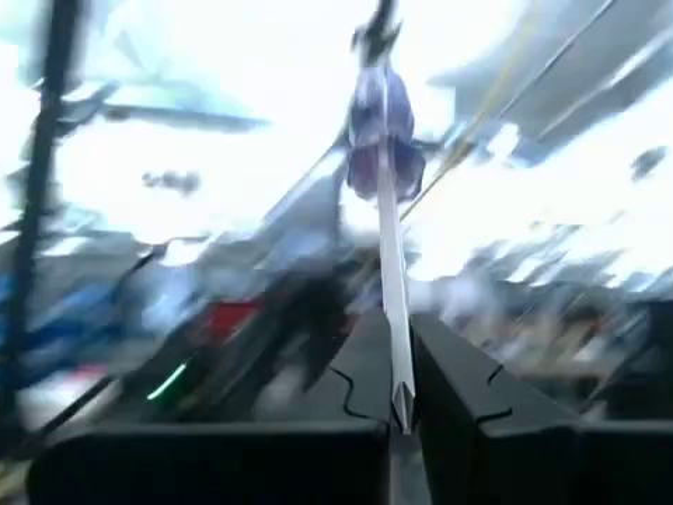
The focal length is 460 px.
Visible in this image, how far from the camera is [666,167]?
2805 millimetres

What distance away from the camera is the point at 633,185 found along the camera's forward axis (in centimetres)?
286.3

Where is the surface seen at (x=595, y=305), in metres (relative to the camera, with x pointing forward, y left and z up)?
(2.843, -1.676, -0.340)

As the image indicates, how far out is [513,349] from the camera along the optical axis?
2765mm

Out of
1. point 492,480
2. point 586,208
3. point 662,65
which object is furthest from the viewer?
point 586,208

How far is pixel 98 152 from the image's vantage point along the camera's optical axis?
267.7cm

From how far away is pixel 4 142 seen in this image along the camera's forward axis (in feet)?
7.89

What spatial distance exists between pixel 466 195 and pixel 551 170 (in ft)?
2.04

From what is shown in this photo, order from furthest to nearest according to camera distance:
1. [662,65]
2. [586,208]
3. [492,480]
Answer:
[586,208] → [662,65] → [492,480]

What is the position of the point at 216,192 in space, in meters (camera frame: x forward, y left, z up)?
(2.646, 0.683, 0.342)

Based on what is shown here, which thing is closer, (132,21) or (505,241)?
(132,21)

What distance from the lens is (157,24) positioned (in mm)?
2555

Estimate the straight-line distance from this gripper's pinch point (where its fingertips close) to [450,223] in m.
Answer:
2.96

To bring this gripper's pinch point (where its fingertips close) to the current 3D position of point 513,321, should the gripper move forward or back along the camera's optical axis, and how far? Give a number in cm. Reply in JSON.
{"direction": "forward", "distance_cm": 271.9}

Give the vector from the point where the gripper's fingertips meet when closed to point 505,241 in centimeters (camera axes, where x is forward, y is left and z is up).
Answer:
(284.0, -110.2, 8.9)

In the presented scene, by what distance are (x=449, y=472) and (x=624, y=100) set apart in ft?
10.85

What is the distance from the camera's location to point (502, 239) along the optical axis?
2.95 meters

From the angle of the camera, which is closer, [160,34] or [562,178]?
[160,34]

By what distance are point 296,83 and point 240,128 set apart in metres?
0.43

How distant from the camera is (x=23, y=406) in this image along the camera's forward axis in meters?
0.53

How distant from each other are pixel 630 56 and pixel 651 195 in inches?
35.53

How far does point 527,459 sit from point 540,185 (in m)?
3.28

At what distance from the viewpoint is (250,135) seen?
273.0cm

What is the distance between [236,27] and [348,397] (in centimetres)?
283.7

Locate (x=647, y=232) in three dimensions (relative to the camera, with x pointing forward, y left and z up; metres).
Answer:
(2.845, -2.029, 0.133)

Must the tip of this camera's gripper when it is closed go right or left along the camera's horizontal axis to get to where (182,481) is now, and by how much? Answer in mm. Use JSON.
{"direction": "left", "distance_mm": 28}
